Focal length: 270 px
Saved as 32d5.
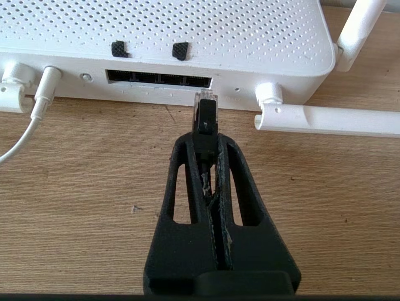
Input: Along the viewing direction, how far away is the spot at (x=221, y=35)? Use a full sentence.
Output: In this image, the depth of the spot at (x=221, y=35) is roughly 15.1 centimetres.
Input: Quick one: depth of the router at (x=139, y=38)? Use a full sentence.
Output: The estimated depth of the router at (x=139, y=38) from the camera is 14.3 centimetres.
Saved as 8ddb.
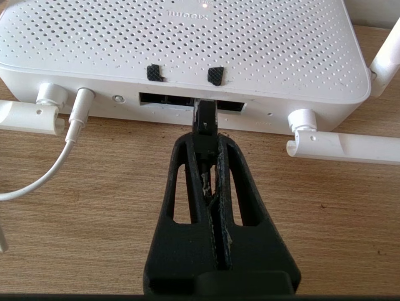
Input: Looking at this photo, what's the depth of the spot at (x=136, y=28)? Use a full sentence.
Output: Relative to the camera, the spot at (x=136, y=28) sits at a depth of 14.9 centimetres.
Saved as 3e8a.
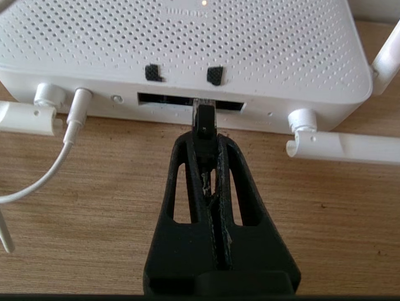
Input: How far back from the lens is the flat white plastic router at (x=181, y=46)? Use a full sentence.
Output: The distance from the camera to the flat white plastic router at (x=181, y=46) is 14.5 centimetres.
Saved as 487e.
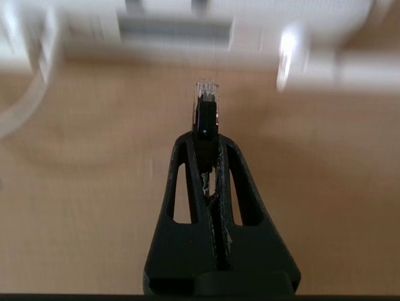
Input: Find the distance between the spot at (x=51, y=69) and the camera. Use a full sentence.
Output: Relative to the camera, the spot at (x=51, y=69) sits at a depth of 13.0 centimetres.
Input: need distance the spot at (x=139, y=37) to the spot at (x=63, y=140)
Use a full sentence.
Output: The 3D distance between the spot at (x=139, y=37) and the spot at (x=63, y=140) comes to 6.8 centimetres.
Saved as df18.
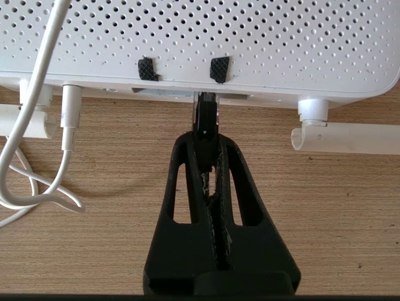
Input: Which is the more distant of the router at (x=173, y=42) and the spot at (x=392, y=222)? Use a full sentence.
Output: Ranking the router at (x=173, y=42) and the spot at (x=392, y=222) by depth, the farther comes out as the spot at (x=392, y=222).
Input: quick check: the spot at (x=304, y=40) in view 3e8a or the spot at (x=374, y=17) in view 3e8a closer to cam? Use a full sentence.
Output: Between the spot at (x=304, y=40) in view 3e8a and the spot at (x=374, y=17) in view 3e8a, the one more in the foreground is the spot at (x=304, y=40) in view 3e8a.
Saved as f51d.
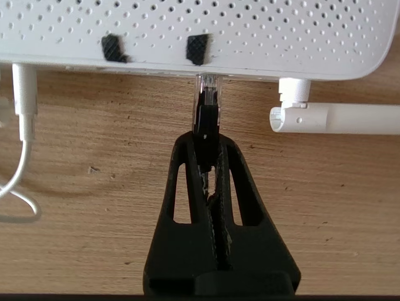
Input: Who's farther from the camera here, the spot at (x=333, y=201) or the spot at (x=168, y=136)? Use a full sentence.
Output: Ranking the spot at (x=333, y=201) and the spot at (x=168, y=136) by depth, the farther comes out as the spot at (x=333, y=201).
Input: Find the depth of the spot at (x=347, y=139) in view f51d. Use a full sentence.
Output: The spot at (x=347, y=139) in view f51d sits 17.3 centimetres from the camera.
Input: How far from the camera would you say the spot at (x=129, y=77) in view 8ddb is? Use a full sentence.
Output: The distance from the camera to the spot at (x=129, y=77) in view 8ddb comes out to 13.5 centimetres.
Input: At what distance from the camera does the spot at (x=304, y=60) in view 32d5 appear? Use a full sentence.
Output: The estimated depth of the spot at (x=304, y=60) in view 32d5 from the camera is 15.2 centimetres.
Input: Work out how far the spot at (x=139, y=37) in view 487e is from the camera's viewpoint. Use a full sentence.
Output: The distance from the camera to the spot at (x=139, y=37) in view 487e is 14.2 centimetres.
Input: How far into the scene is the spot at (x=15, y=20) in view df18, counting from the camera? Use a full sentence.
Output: The spot at (x=15, y=20) in view df18 sits 10.7 centimetres from the camera.
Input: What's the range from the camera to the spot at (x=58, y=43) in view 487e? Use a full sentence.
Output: The photo places the spot at (x=58, y=43) in view 487e at a depth of 12.6 centimetres.
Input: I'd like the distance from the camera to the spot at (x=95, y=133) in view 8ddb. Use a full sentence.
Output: From where the picture was taken, the spot at (x=95, y=133) in view 8ddb is about 16.1 centimetres away.
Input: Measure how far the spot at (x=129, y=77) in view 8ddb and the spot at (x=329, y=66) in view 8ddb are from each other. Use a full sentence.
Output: The spot at (x=329, y=66) in view 8ddb lies at a distance from the spot at (x=129, y=77) in view 8ddb of about 11.0 centimetres.
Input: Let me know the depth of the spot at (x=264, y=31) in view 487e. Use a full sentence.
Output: The z-distance from the camera to the spot at (x=264, y=31) in view 487e is 13.9 centimetres.
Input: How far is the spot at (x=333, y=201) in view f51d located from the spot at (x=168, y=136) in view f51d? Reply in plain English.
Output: Straight-line distance, the spot at (x=333, y=201) in view f51d to the spot at (x=168, y=136) in view f51d: 11.6 centimetres.
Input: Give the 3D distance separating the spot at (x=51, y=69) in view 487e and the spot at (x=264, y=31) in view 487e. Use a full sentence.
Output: The straight-line distance between the spot at (x=51, y=69) in view 487e and the spot at (x=264, y=31) in view 487e is 10.9 centimetres.
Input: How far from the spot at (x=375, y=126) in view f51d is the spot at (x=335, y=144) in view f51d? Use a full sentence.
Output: The segment joining the spot at (x=335, y=144) in view f51d and the spot at (x=375, y=126) in view f51d has a length of 2.8 centimetres.
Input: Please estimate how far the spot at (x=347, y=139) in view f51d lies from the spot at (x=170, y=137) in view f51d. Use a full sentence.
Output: Taking depth into account, the spot at (x=347, y=139) in view f51d and the spot at (x=170, y=137) in view f51d are 11.1 centimetres apart.
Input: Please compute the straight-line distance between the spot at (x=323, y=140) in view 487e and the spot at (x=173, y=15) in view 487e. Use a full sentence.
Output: The vector from the spot at (x=323, y=140) in view 487e to the spot at (x=173, y=15) in view 487e has a length of 10.4 centimetres.
